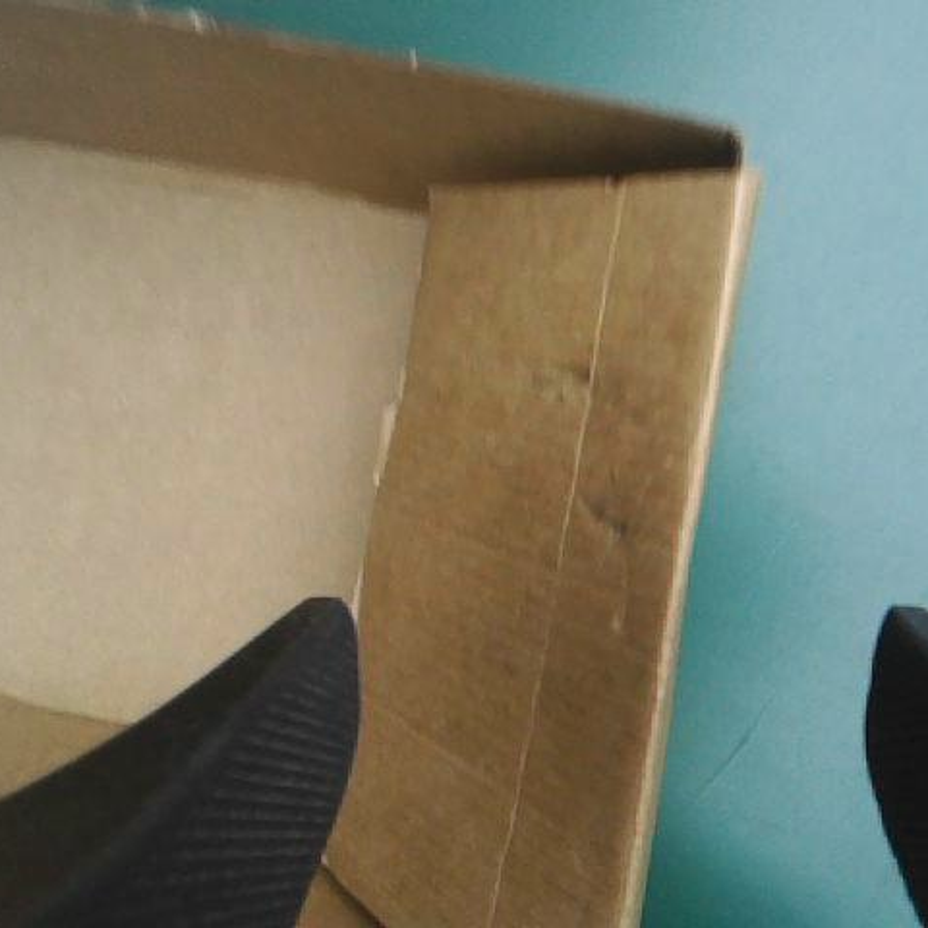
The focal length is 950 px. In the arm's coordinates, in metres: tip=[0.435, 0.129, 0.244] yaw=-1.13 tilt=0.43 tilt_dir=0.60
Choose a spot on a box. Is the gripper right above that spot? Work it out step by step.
Box: at (354, 327)
Going straight down, the gripper lands at: (632, 601)
Offset right in the picture ≈ -0.087 m
Offset up in the picture ≈ 0.068 m
Picture right, in the arm's axes = (cos(yaw), sin(yaw)) = (cos(-1.13), sin(-1.13)) = (0.427, -0.904)
Picture up, in the arm's axes = (-sin(yaw), cos(yaw)) = (0.904, 0.427)
Move = offset right · picture right + offset up · picture up = -0.087 · (0.427, -0.904) + 0.068 · (0.904, 0.427) = (0.024, 0.108) m
Target = tip + move = (0.435, 0.129) + (0.024, 0.108) = (0.459, 0.237) m
Length of the move = √(0.024² + 0.108²) = 0.111 m
Lined up (within 0.02 m)? 0.111 ≥ 0.02, so no
